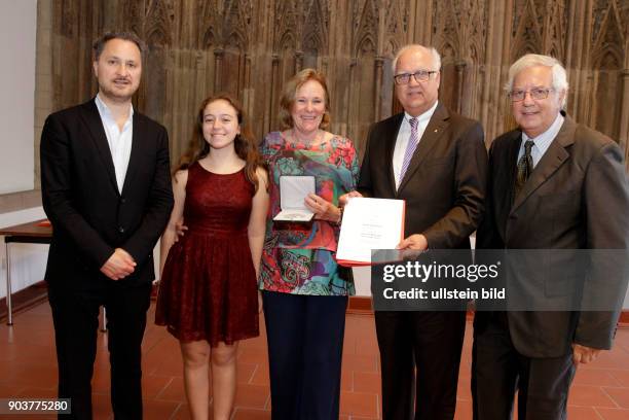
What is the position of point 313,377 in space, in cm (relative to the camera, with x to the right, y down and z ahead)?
(0, 83, 300)

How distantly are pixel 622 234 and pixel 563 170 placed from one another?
1.04 feet

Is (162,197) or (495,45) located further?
(495,45)

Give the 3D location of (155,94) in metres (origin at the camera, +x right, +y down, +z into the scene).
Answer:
(-1.61, -1.17, 6.09)

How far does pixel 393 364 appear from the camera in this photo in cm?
285

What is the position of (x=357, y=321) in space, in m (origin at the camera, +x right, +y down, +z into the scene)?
(0.41, 1.06, 5.73)

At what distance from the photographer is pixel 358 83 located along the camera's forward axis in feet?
20.0

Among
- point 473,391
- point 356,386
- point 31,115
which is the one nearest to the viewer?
point 473,391

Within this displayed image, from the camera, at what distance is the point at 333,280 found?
2.96 m

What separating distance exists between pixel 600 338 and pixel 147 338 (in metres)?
3.67

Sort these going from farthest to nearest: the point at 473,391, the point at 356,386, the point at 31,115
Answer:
the point at 31,115, the point at 356,386, the point at 473,391

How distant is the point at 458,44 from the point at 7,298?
4.76 meters

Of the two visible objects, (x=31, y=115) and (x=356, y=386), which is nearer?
(x=356, y=386)

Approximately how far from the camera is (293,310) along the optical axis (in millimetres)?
3012

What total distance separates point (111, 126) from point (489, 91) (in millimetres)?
4344

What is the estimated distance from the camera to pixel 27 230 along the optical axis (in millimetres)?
4879

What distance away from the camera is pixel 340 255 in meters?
2.52

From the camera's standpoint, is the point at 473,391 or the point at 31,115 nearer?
the point at 473,391

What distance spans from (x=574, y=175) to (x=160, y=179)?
5.95ft

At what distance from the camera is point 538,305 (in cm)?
238

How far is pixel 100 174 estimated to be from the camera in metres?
2.66

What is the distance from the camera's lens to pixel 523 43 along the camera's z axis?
6.00 metres

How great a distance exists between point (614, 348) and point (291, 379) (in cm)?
344
